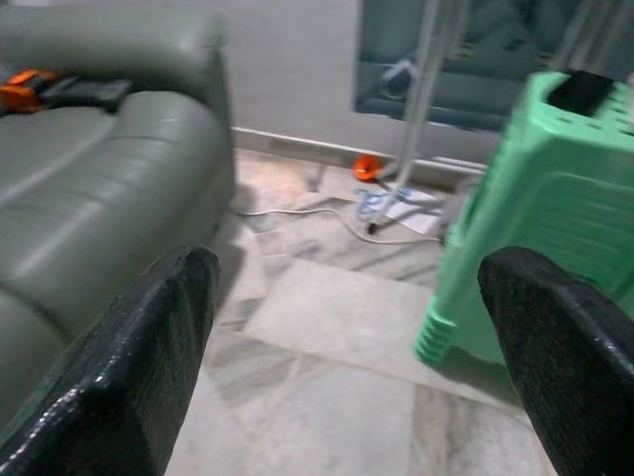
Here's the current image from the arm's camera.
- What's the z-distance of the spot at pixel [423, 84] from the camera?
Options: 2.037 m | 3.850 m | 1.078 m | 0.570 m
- 1.078 m
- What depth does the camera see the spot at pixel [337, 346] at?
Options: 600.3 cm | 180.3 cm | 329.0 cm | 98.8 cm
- 98.8 cm
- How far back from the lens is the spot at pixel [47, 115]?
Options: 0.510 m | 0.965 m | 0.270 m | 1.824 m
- 0.965 m
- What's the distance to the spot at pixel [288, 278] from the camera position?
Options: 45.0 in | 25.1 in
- 45.0 in
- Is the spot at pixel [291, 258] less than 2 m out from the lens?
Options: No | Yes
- Yes
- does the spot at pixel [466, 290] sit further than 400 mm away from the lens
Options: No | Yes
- Yes
